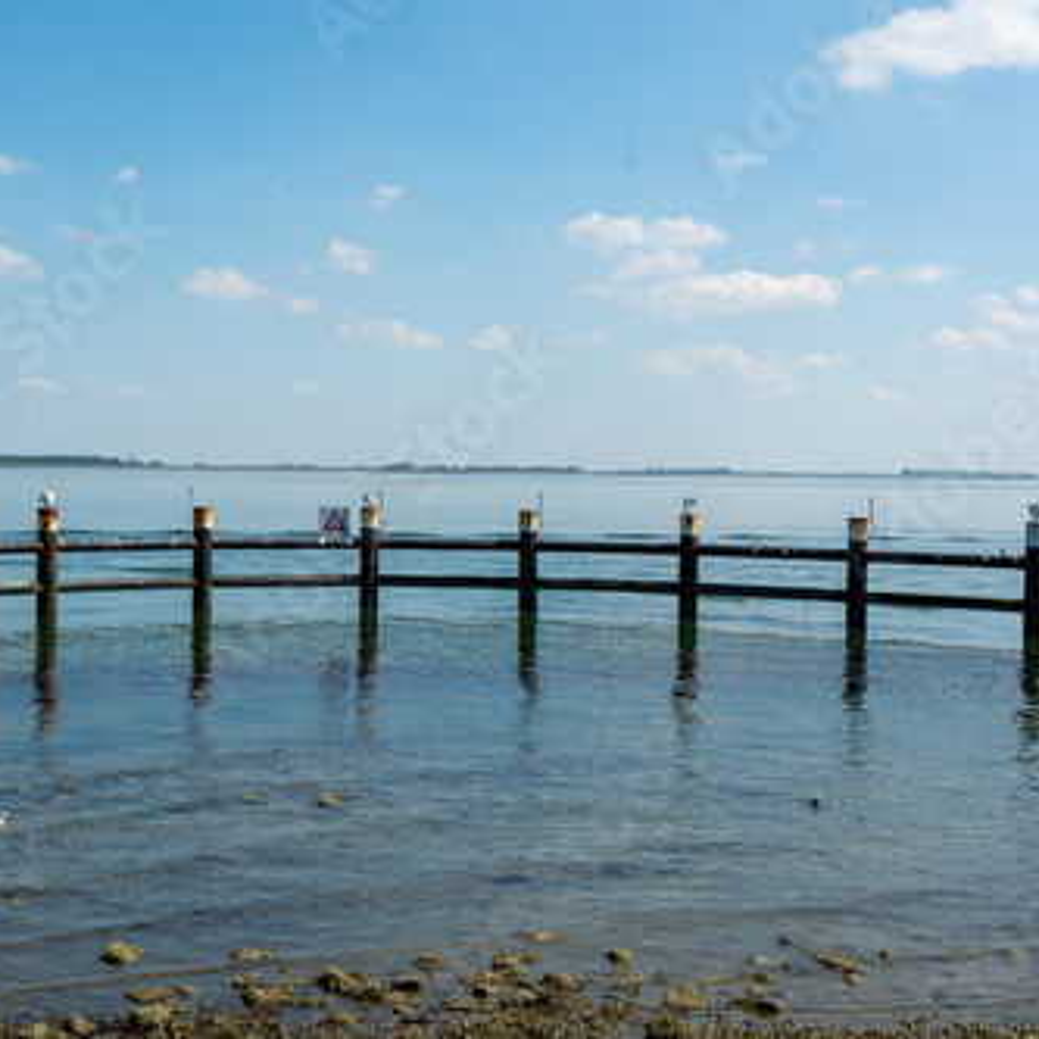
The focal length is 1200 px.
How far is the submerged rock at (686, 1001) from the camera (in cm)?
592.2
